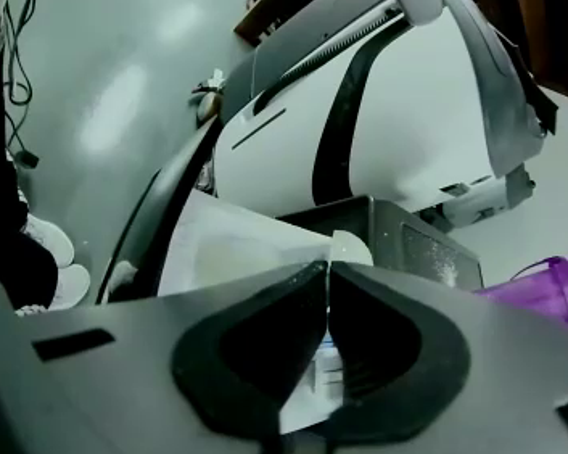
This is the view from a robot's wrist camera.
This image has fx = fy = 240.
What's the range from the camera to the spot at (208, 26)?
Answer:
approximately 108.3 cm
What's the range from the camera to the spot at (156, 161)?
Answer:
approximately 89.7 cm
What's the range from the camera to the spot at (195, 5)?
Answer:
approximately 102.8 cm
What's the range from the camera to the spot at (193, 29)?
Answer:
approximately 102.5 cm
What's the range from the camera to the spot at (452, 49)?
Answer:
approximately 26.2 cm
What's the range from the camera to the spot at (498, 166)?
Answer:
approximately 38.2 cm
